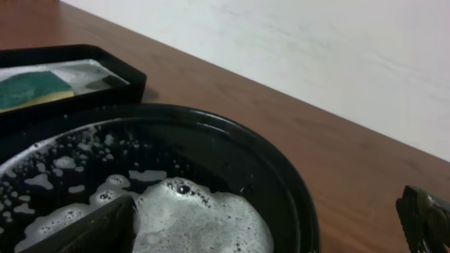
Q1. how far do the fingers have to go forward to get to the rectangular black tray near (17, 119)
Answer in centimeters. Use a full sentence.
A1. The remaining forward travel before the fingers are even with the rectangular black tray near (17, 119) is 20.0 centimeters.

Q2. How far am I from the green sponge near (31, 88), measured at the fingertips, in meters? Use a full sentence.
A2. Measured at the fingertips, my distance to the green sponge near (31, 88) is 0.420 meters.

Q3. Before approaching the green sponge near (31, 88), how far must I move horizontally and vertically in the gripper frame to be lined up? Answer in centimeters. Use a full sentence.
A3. The sideways and vertical offset from the gripper's axis to the green sponge near (31, 88) is 31.7 centimeters left and 4.5 centimeters down.

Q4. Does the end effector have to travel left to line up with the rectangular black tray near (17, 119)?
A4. Yes.

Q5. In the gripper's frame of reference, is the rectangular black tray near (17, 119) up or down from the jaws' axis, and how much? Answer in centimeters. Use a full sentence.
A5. In the gripper frame, the vertical correction needed to align with the rectangular black tray near (17, 119) is 5.9 centimeters down.

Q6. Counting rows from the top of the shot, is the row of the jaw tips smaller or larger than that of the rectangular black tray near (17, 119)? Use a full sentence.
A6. The row number is larger for the jaw tips.

